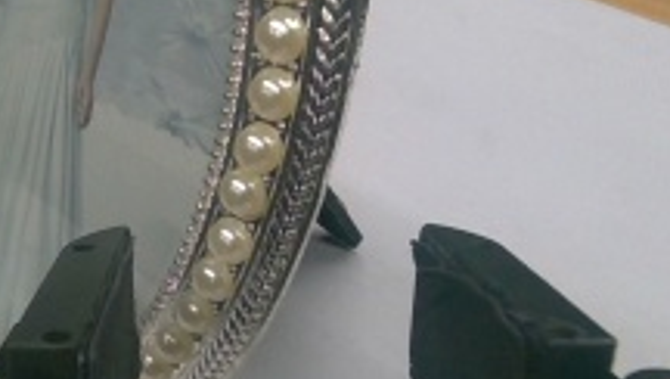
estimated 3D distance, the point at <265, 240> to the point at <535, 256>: 16 cm
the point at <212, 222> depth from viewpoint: 9 cm
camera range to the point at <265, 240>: 9 cm
